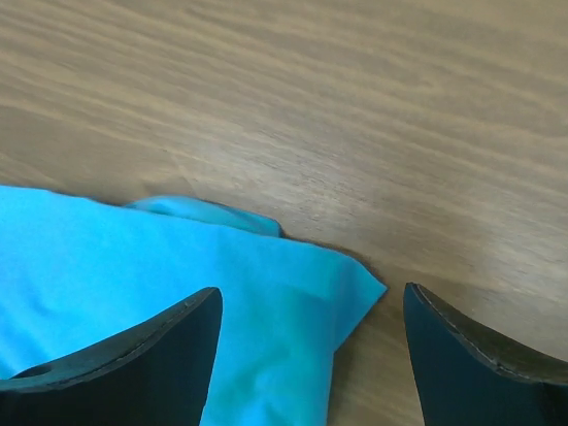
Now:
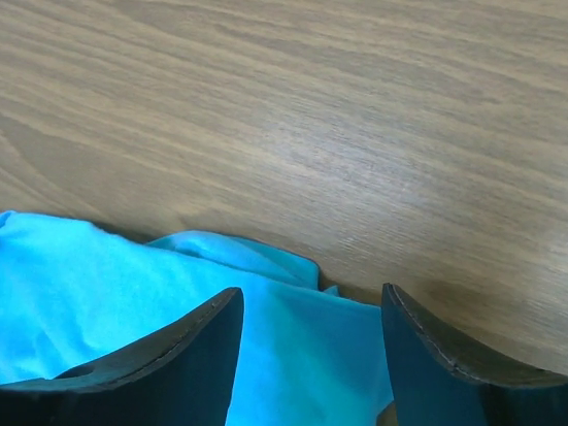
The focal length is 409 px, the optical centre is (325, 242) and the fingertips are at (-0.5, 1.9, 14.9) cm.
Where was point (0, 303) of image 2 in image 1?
out of view
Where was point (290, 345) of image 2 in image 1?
[257, 289]
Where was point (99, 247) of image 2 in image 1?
[61, 211]
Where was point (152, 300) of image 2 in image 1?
[122, 256]
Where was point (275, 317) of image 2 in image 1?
[244, 263]
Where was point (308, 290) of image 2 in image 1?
[273, 240]
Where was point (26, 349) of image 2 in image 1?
out of view
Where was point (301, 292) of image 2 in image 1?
[267, 241]
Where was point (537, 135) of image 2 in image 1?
[459, 112]
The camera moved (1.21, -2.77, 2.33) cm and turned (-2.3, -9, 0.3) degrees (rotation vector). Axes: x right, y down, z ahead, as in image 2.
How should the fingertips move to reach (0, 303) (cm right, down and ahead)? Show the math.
Same point in image 1: out of view, so can't triangulate
Depth by eye ≈ 25.4 cm
Right of the camera ≈ -20.5 cm
Down from the camera ≈ 3.9 cm
Offset = (right, down, depth) - fingertips = (-20.5, 3.9, 25.4) - (-0.5, 1.9, 14.9) = (-20.0, 2.0, 10.5) cm
Between the fingers? no
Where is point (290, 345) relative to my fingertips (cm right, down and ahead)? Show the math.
Same point in image 1: (257, 289)
Lens distortion: small
Without the rotation = (257, 289) rotated by (2.3, 9, -0.3) degrees = (322, 272)
Disparity in y = 272 - 345 = -73 px
Pixels from centre = 272 - 242 = 30 px
Depth = (focal length * move down - pixels from centre * move ahead) / disparity = (409 * (-2.77) - 30 * 2.33) / (-73) = (-1132.93 - 69.9) / (-73) = -1202.83 / (-73) = 16.5 cm
Right of the camera = (x - centre x) * depth / focal length = (290 - 325) * 16.5 / 409 = -1.4 cm
Down from the camera = (y - centre y) * depth / focal length = (345 - 242) * 16.5 / 409 = 4.2 cm
Offset = (right, down, depth) - fingertips = (-1.4, 4.2, 16.5) - (-0.5, 1.9, 14.9) = (-0.9, 2.3, 1.6) cm
Between the fingers? no
